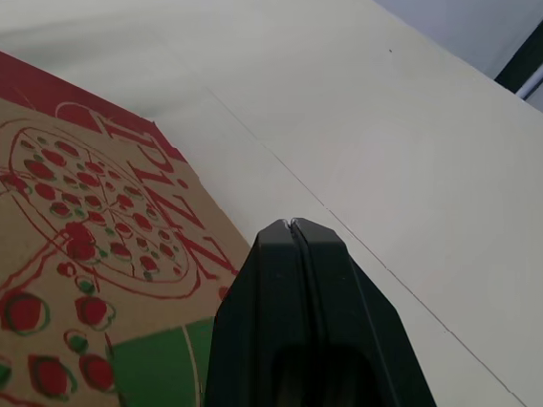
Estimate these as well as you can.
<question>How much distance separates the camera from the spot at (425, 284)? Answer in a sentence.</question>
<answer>The spot at (425, 284) lies at roughly 30.2 cm from the camera.</answer>
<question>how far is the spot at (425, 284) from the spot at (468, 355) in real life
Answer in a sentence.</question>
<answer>Measured point to point, the spot at (468, 355) and the spot at (425, 284) are 5.7 cm apart.</answer>
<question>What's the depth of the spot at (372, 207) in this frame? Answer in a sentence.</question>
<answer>The camera is separated from the spot at (372, 207) by 33.9 cm.</answer>
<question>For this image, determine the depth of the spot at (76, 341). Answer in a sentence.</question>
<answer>In this image, the depth of the spot at (76, 341) is roughly 10.1 cm.</answer>
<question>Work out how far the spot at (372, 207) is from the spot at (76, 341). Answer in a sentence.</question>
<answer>Going straight from the spot at (372, 207) to the spot at (76, 341) covers 28.0 cm.</answer>
